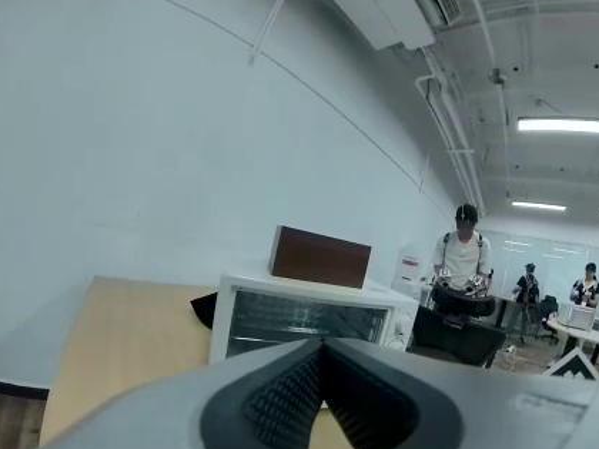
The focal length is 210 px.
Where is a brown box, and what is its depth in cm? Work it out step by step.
Location: (303, 255)
Opposite edges: (272, 249), (366, 268)
Apparent size = √((366 − 272)² + (268 − 249)²) = 96 px
Actual size ≈ 20.2 cm
Distance from the camera = focal length × actual size / apparent size = 210 × 20.2 / 96 = 44.2 cm
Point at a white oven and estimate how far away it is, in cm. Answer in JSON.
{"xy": [261, 311], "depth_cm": 58.9}
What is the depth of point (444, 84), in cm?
164.1
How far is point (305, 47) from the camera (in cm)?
126.6
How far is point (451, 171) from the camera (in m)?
3.69
